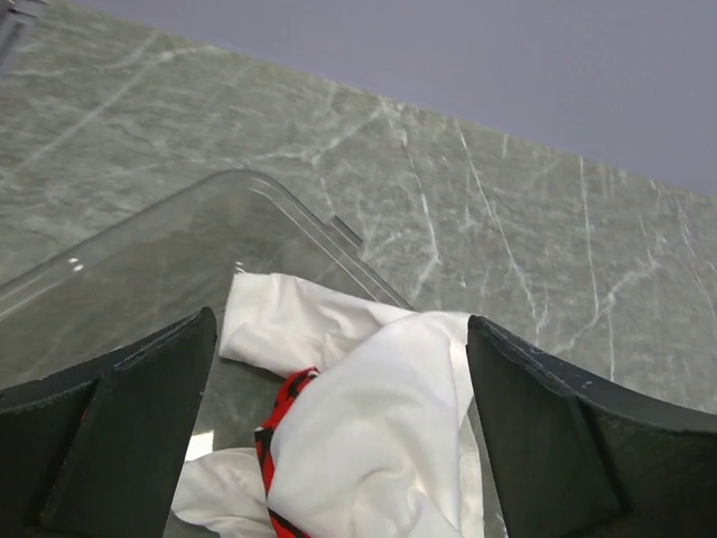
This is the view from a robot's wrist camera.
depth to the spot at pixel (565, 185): 0.67 m
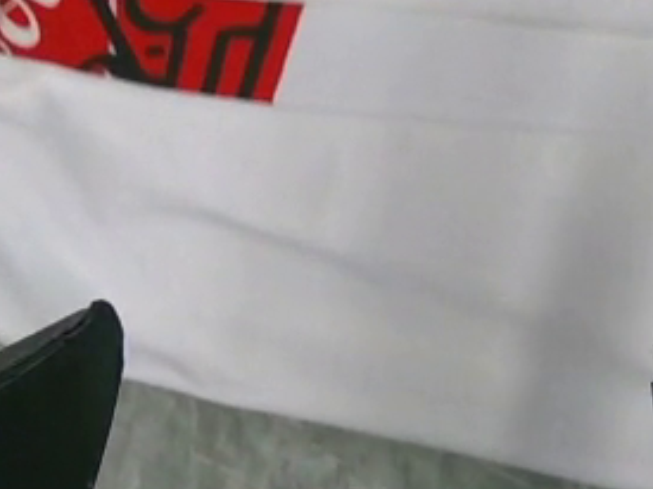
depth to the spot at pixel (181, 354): 0.38 m
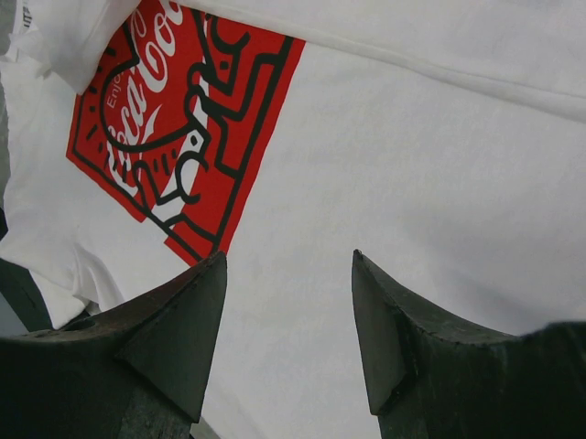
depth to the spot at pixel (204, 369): 0.12 m
